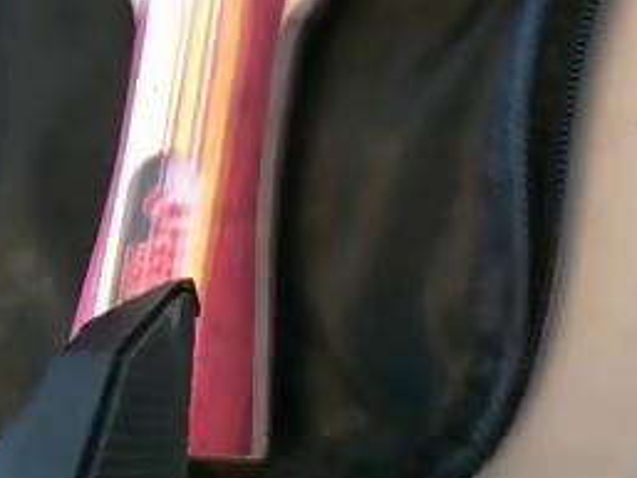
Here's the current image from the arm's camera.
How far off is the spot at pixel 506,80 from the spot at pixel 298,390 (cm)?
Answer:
About 6.8 cm
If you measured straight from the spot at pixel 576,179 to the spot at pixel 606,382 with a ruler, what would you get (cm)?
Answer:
About 3.7 cm
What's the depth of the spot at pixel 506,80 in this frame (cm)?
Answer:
About 17.7 cm
